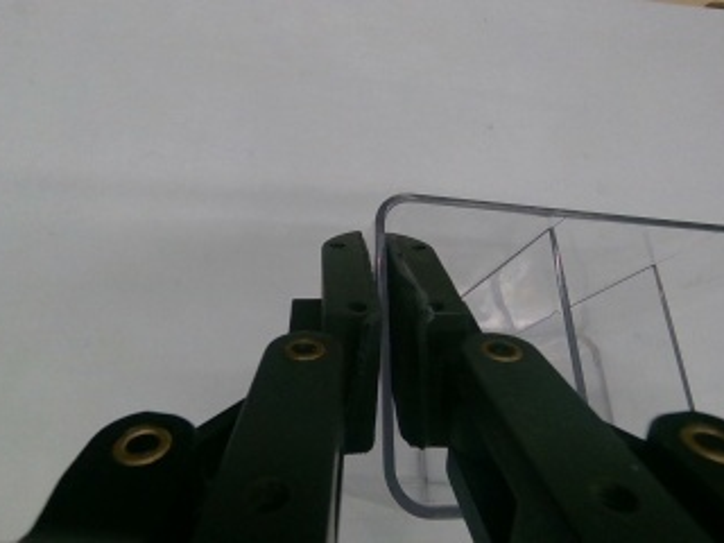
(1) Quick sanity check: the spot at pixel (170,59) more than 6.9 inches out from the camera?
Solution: Yep.
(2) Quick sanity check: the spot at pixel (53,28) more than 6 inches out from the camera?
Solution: Yep.
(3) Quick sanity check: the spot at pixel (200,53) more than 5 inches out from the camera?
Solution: Yep.
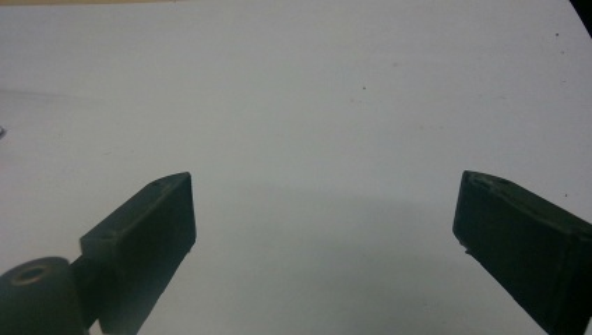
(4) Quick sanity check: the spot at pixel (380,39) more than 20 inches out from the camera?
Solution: Nope.
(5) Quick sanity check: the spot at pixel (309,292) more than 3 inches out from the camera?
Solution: Yep.
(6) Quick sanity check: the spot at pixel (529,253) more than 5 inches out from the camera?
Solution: Nope.
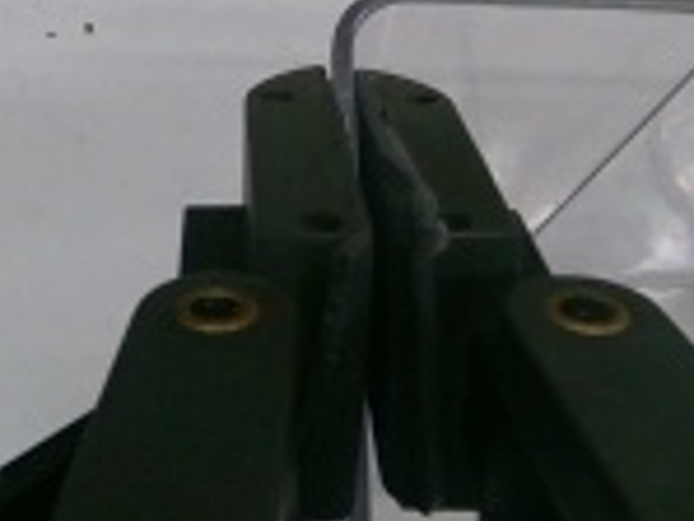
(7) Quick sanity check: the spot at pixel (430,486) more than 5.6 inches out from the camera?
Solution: Nope.
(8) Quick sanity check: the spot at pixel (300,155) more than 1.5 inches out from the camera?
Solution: Yep.
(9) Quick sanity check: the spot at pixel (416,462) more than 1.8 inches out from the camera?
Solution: Yep.
